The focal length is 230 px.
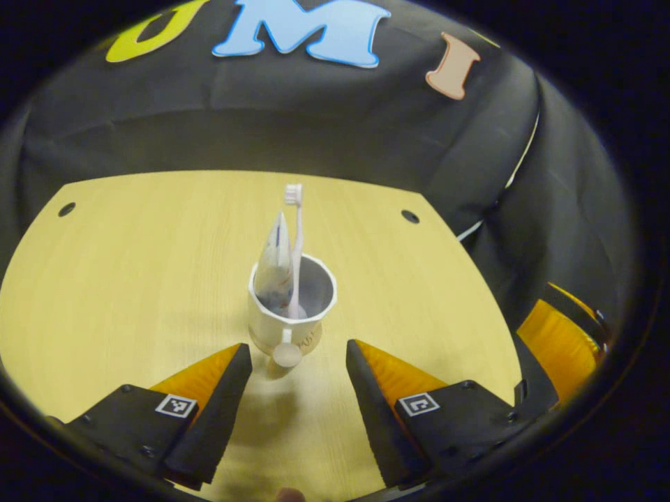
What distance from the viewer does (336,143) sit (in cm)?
48.3

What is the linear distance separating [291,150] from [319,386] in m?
0.526

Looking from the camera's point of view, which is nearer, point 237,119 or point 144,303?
point 144,303

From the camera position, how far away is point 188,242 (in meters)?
0.303

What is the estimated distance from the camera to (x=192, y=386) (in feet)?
0.229

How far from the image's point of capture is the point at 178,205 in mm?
351

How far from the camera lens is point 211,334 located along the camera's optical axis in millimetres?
223

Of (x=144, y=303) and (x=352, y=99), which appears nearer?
(x=144, y=303)

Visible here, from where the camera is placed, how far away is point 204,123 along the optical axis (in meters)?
0.352

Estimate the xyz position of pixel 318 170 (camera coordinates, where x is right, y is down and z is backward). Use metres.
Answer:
(-0.036, -0.234, -0.537)

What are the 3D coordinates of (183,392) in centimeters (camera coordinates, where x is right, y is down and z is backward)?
(-6.4, 7.3, -6.3)

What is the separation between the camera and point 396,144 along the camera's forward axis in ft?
1.635

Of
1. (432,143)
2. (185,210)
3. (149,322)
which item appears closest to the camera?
(149,322)

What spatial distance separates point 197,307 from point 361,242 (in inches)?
11.82

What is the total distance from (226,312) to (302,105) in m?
0.474

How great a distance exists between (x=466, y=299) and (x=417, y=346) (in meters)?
0.187

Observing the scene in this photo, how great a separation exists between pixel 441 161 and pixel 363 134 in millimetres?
230

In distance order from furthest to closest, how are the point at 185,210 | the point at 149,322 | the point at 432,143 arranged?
the point at 432,143 → the point at 185,210 → the point at 149,322

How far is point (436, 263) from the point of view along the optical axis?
17.19 inches

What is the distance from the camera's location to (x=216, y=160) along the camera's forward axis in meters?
0.439

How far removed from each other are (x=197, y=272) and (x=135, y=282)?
0.345 ft

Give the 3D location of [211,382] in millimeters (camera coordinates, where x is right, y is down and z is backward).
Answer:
(-57, 73, -78)

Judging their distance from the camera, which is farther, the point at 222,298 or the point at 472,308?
the point at 472,308
